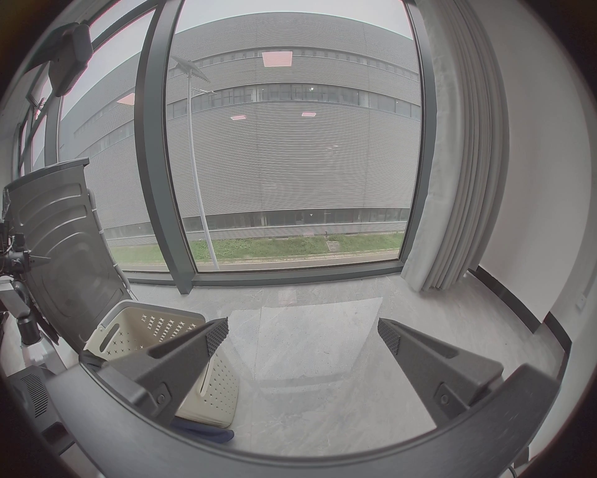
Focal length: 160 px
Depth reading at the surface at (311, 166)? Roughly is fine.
773 millimetres
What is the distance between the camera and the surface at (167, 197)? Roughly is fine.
693 millimetres
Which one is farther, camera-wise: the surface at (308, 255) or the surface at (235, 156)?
the surface at (308, 255)
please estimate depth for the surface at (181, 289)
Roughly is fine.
825 millimetres
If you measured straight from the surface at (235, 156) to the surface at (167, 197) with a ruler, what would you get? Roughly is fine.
423 millimetres
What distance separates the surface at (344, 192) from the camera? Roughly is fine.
847 millimetres
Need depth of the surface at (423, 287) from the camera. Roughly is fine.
794 millimetres
